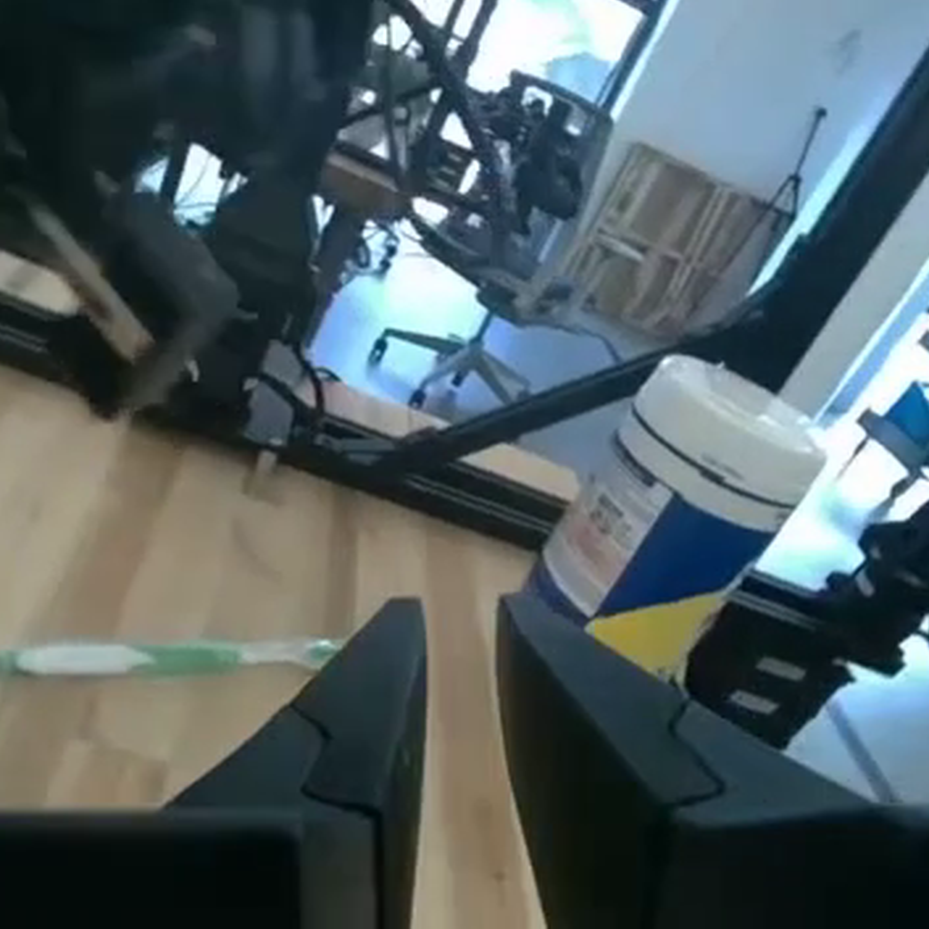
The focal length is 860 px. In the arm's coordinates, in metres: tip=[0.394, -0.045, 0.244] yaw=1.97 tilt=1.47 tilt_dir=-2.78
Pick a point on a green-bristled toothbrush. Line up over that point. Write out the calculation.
Green-bristled toothbrush: at (72, 661)
Where the gripper would land: below the image
Offset right in the image: about -0.073 m
Offset up in the image: about 0.231 m
Image right, in the arm's axes = (cos(yaw), sin(yaw)) = (cos(1.97), sin(1.97)) = (-0.389, 0.921)
Image up, in the arm's axes = (-sin(yaw), cos(yaw)) = (-0.921, -0.389)
Move = offset right * image right + offset up * image up = -0.073 * (-0.389, 0.921) + 0.231 * (-0.921, -0.389) = (-0.184, -0.157) m
Target = tip + move = (0.394, -0.045) + (-0.184, -0.157) = (0.210, -0.202) m
Length of the move = sqrt((-0.184)^2 + (-0.157)^2) = 0.242 m
Lined up before the move (within 0.02 m)? 0.242 >= 0.02, so no
